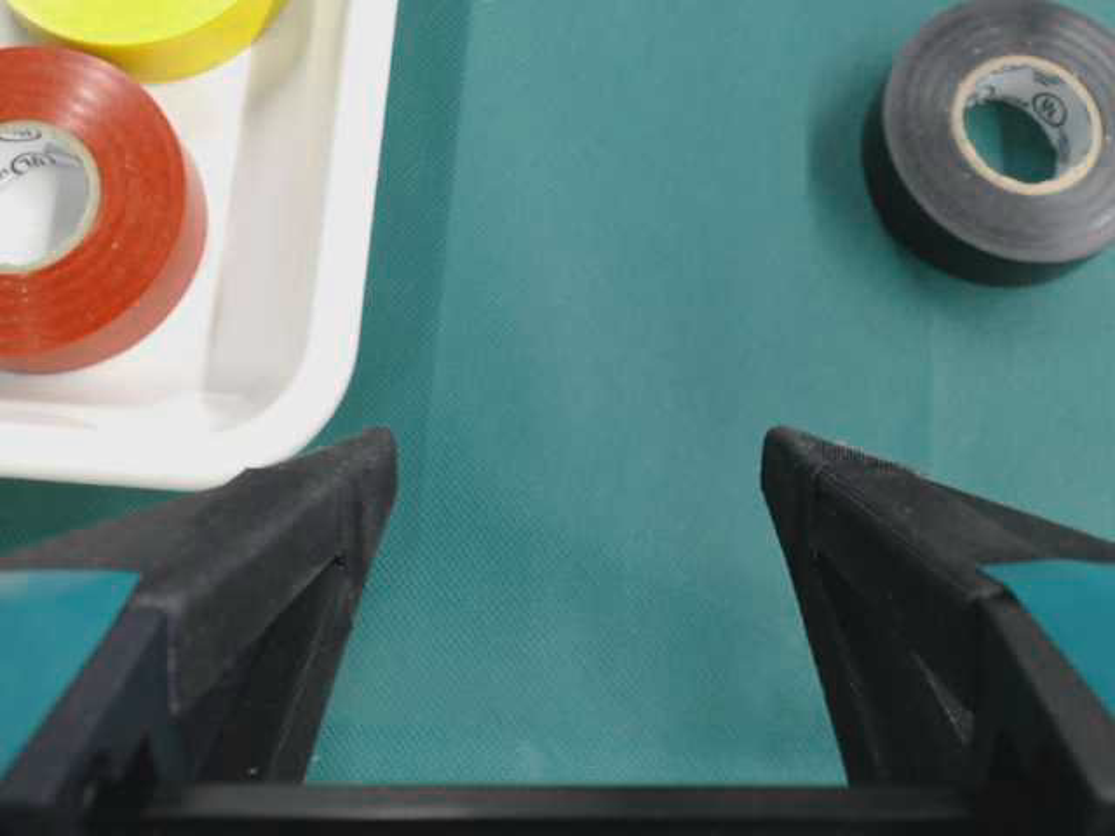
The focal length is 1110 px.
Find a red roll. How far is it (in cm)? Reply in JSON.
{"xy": [79, 309], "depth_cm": 24.6}
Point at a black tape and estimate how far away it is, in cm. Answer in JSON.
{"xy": [988, 234], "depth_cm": 26.0}
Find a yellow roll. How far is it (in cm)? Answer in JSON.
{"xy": [157, 39], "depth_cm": 26.0}
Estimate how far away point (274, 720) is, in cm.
12.7
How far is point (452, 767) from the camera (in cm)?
24.4
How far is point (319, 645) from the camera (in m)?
0.14
